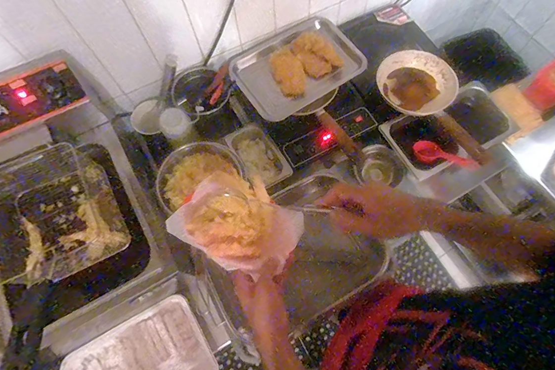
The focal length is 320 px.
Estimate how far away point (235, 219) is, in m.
0.53
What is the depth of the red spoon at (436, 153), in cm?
78.2
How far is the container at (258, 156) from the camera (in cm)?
78.1
